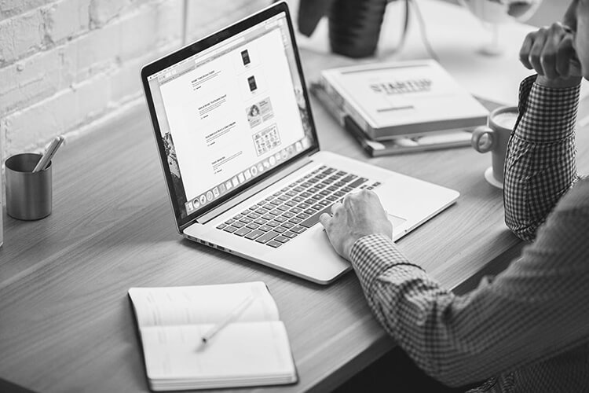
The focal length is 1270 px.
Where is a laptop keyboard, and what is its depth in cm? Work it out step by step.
Pixel: (294, 207)
Edges: (235, 235), (377, 181)
Size in pixels = √((377 − 235)² + (235 − 181)²) = 152 px
True size ≈ 21.3 cm
Distance = focal length × true size / size in pixels = 1270 × 21.3 / 152 = 178.0 cm
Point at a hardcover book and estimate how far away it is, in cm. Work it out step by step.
Pixel: (401, 99)
Edges: (320, 83), (488, 112)
Size in pixels = √((488 − 320)² + (112 − 83)²) = 170 px
True size ≈ 28.1 cm
Distance = focal length × true size / size in pixels = 1270 × 28.1 / 170 = 209.9 cm
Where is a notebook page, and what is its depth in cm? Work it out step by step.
Pixel: (218, 352)
Edges: (144, 354), (290, 354)
Size in pixels = 290 − 144 = 146 px
True size ≈ 17.1 cm
Distance = focal length × true size / size in pixels = 1270 × 17.1 / 146 = 148.7 cm
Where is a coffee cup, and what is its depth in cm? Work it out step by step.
Pixel: (495, 141)
Edges: (489, 182), (501, 107)
Size in pixels = √((501 − 489)² + (182 − 107)²) = 76 px
True size ≈ 11.4 cm
Distance = focal length × true size / size in pixels = 1270 × 11.4 / 76 = 190.5 cm
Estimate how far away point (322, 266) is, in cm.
166.5
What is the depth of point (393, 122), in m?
2.020
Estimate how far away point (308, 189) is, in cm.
184.7
